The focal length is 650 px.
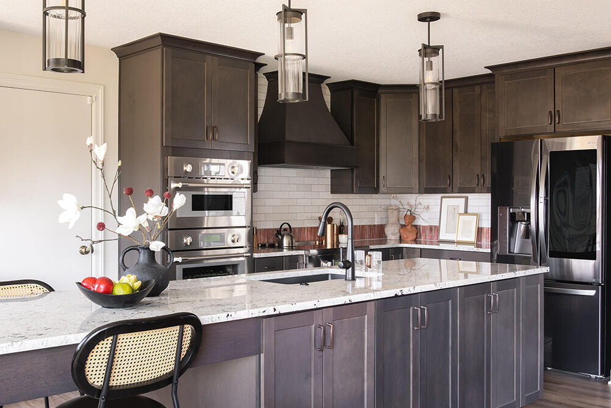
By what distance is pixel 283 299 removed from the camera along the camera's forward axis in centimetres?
285

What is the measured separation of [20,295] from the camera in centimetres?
298

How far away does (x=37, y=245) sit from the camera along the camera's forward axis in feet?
15.6

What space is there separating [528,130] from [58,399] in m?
4.44

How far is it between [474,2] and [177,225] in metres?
2.62

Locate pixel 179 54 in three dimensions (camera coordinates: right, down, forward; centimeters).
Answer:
(-97, -115, 491)

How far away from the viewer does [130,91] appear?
5.13 metres

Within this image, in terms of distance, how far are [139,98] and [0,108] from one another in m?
1.02

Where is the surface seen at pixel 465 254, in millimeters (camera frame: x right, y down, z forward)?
(1591, 505, 6576)

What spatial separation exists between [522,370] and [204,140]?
111 inches

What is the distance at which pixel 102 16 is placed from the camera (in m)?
4.28

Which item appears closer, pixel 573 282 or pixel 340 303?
pixel 340 303

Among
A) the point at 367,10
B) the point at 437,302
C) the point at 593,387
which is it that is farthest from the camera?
the point at 593,387

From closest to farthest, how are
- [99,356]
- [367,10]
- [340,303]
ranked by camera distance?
[99,356], [340,303], [367,10]

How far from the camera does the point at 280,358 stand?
2.71 m

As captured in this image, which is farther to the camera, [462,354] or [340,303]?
[462,354]

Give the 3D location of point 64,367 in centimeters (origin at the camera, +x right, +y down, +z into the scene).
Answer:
(-78, 53, 207)

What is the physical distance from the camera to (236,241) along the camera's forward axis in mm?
5352

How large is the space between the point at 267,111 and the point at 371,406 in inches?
143

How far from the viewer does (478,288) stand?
3827mm

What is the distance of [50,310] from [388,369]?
1642 millimetres

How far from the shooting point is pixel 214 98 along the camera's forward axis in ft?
16.9

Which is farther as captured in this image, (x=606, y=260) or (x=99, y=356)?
(x=606, y=260)
